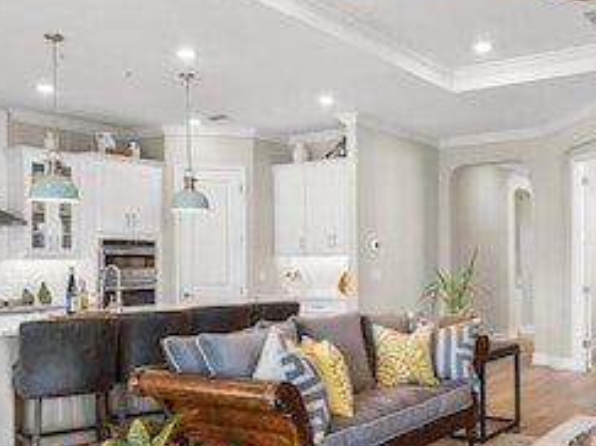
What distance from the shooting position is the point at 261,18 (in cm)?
462

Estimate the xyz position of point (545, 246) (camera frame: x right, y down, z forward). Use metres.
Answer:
(2.87, 0.27, 7.70)

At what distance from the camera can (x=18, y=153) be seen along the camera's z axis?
7.51 m

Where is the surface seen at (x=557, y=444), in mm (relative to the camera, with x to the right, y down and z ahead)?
(1187, 1010, 2996)

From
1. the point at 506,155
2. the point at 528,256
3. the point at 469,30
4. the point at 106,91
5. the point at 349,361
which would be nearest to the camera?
the point at 349,361

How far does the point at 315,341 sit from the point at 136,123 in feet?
16.5

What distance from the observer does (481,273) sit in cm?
946

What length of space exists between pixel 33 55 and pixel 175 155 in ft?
8.68

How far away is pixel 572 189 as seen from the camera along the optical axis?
7702 mm

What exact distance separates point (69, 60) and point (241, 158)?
2.68 m

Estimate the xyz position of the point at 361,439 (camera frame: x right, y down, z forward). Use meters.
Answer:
(0.34, 1.09, 3.46)

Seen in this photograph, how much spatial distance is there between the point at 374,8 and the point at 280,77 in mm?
1398

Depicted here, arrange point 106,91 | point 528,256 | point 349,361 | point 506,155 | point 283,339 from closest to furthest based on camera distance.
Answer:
point 283,339
point 349,361
point 106,91
point 506,155
point 528,256

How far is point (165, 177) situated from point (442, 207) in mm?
3325

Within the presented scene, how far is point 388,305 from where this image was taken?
7949 mm

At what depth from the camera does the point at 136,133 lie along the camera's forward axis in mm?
8629

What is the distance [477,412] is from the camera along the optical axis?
4520 millimetres

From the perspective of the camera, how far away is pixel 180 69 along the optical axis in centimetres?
600

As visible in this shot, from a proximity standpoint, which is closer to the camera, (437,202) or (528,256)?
(437,202)

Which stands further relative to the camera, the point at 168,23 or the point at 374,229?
the point at 374,229

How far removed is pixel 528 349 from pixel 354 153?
391cm

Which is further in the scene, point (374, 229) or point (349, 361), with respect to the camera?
point (374, 229)

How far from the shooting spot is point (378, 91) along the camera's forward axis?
638 cm
